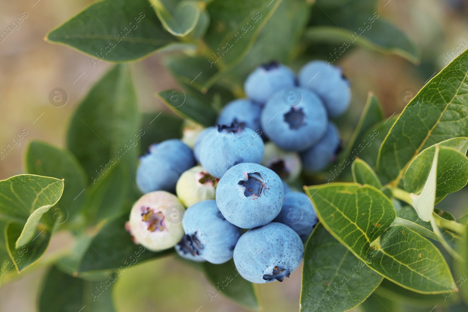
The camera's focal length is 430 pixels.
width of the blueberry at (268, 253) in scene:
0.015 m
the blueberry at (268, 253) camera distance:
0.090 m
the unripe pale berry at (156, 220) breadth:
0.014 m
